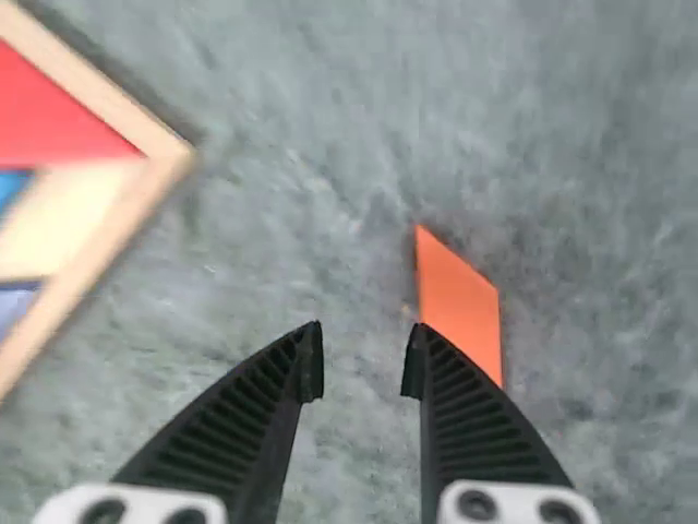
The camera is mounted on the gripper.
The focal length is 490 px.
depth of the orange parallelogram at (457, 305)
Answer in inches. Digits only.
6

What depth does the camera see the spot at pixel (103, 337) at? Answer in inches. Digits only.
7

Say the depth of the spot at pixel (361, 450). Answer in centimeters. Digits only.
18

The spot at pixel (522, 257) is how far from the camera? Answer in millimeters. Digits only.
168

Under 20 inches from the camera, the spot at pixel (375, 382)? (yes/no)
yes

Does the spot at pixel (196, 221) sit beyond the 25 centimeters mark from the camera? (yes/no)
no

